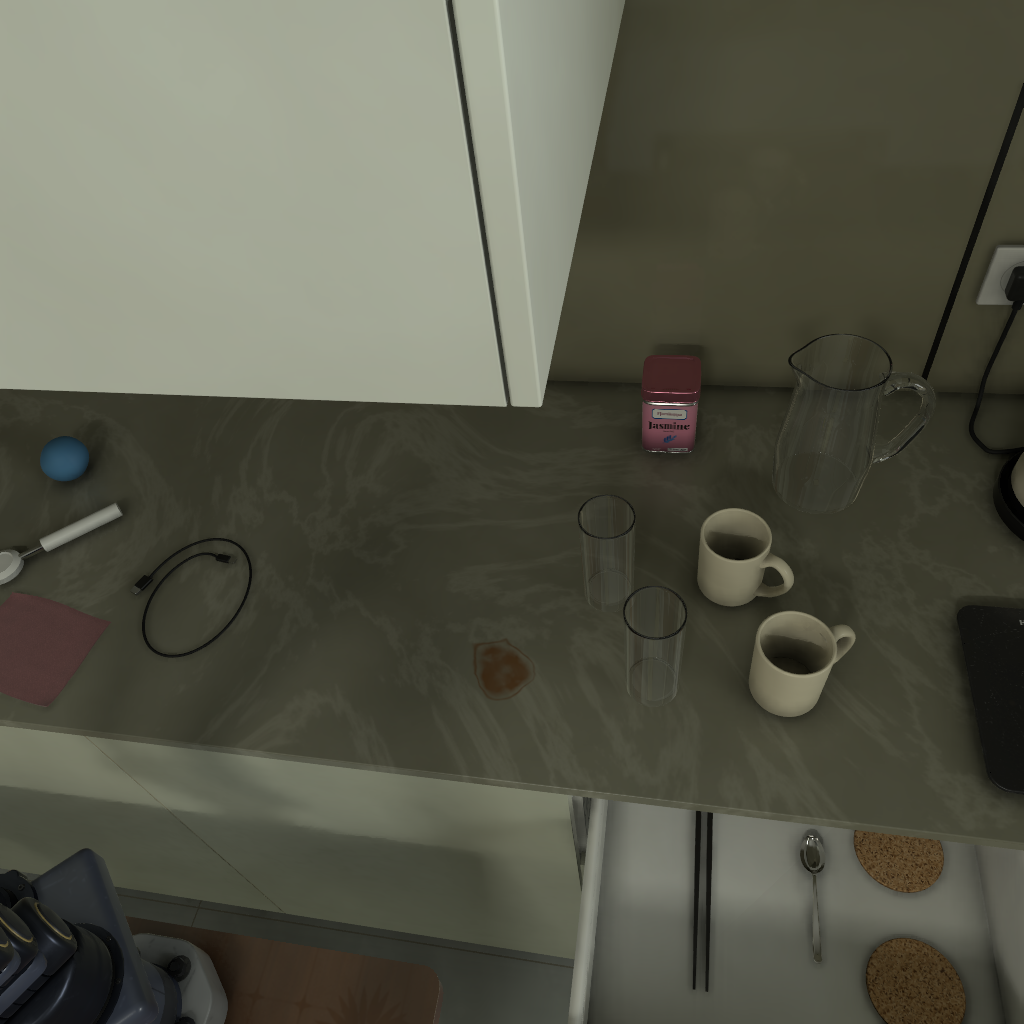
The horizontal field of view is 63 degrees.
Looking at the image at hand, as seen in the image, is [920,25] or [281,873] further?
[281,873]

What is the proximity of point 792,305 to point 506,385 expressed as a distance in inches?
31.29

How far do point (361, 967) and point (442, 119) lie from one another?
87.0 cm

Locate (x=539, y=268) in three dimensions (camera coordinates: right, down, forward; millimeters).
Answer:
(14, -126, 434)

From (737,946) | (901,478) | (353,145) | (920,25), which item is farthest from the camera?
(901,478)

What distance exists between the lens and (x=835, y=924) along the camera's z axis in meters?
0.96

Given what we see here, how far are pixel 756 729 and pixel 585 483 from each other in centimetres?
40.9

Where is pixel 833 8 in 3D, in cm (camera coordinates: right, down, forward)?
(32.8, -51.4, 85.6)

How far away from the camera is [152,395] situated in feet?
4.56

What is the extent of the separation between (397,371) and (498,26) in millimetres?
190

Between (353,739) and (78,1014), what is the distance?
0.35m

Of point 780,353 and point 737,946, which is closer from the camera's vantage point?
point 737,946

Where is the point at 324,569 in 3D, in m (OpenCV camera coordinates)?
(-0.249, 0.076, 1.116)

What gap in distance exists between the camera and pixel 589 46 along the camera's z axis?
0.58m

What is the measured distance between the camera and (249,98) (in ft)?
1.17

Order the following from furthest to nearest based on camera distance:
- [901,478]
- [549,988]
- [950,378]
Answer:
1. [549,988]
2. [950,378]
3. [901,478]

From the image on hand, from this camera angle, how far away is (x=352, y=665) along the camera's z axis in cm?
101.6

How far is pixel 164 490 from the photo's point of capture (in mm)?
1244

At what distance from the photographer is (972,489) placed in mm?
1086

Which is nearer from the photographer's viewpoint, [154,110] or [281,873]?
[154,110]

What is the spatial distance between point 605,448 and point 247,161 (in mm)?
864

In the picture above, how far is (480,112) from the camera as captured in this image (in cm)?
34.5

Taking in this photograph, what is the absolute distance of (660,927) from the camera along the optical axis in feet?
3.22
